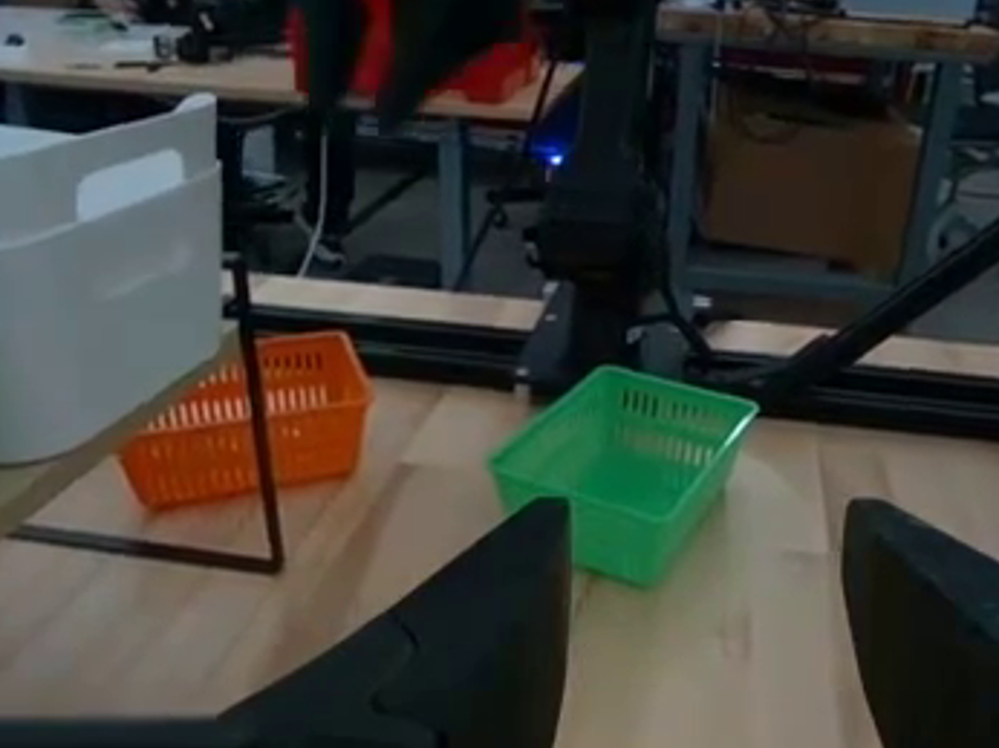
Q: If this image were displayed normally, would the part of the white basket seen at column 38, row 235 show up on the right or left half?
A: left
Q: Rotating the image by a full turn, which half holds the white basket seen at column 38, row 235, left or right?
A: left
